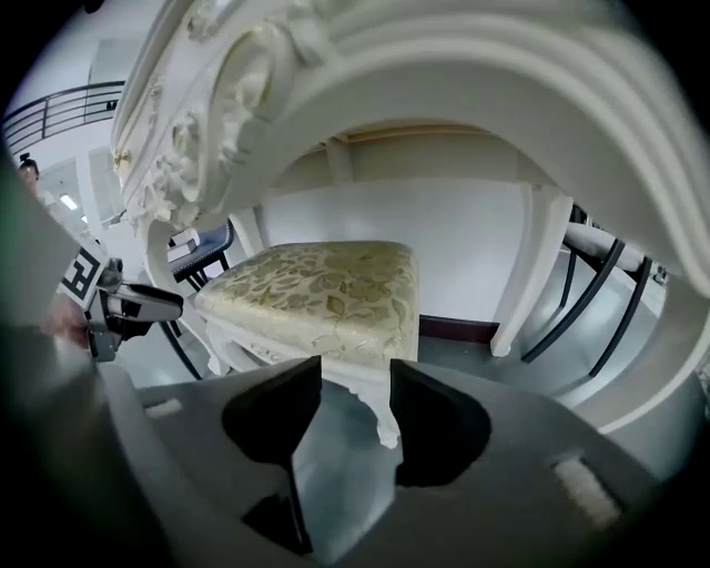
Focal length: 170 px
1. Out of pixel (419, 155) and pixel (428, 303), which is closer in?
Pixel (419, 155)
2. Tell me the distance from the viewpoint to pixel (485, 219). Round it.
Approximately 13 inches
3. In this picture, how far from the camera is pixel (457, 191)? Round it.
Approximately 13 inches
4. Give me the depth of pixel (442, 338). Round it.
Approximately 22 inches
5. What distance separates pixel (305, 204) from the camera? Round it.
Approximately 19 inches
